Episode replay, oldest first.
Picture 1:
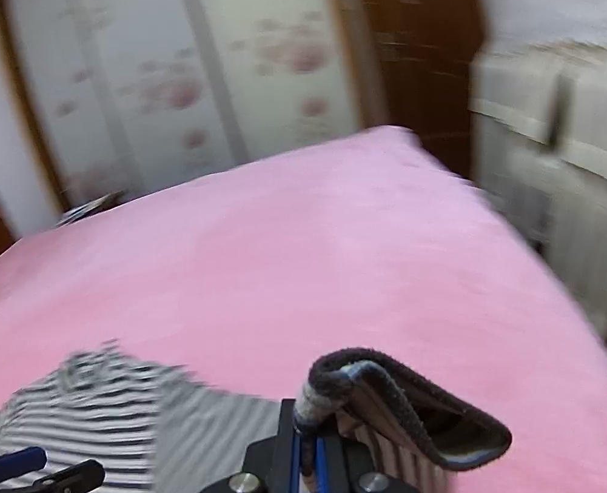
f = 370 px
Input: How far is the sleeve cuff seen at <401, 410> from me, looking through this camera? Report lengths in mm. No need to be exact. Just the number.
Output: 101
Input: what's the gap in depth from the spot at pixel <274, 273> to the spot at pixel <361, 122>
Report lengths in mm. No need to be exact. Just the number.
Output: 1566
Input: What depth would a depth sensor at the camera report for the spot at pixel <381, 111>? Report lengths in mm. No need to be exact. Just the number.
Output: 2548
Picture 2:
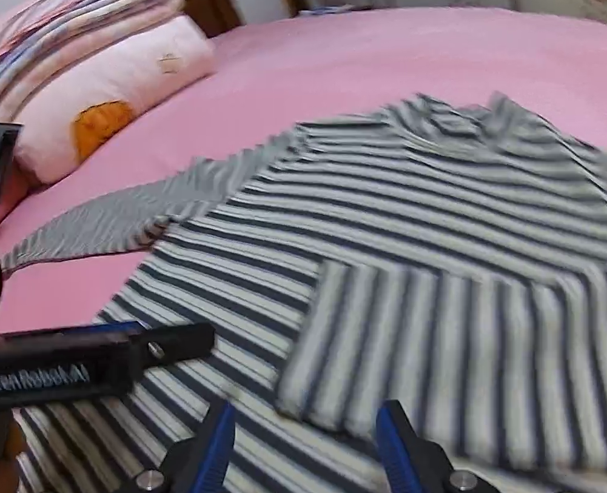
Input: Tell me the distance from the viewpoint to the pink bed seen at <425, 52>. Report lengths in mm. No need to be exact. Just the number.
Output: 684
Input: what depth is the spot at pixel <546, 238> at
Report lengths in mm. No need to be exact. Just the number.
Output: 223
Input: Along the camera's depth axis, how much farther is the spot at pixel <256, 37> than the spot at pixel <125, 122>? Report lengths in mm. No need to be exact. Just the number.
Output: 557
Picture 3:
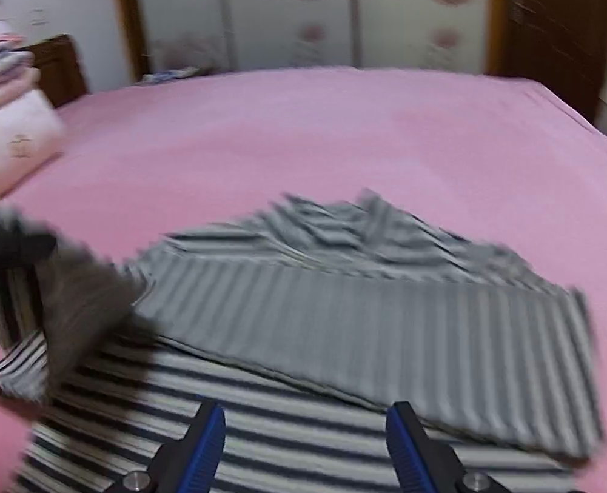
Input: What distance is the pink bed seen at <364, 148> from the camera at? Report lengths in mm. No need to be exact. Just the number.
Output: 654
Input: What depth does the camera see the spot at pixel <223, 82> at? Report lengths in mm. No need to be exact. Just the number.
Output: 1373
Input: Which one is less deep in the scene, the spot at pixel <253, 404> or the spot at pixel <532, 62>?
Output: spot at pixel <253, 404>
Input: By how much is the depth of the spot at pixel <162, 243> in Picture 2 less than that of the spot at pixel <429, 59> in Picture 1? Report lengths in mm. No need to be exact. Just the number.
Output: 2238
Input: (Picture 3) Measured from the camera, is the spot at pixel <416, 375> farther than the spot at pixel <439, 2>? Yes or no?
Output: No.
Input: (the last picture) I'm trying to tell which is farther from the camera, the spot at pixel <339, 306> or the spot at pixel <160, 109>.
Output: spot at pixel <160, 109>
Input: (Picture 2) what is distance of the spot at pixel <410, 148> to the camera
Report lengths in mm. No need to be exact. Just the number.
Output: 349
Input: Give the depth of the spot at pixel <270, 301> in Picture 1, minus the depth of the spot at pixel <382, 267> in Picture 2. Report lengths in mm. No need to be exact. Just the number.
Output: 312
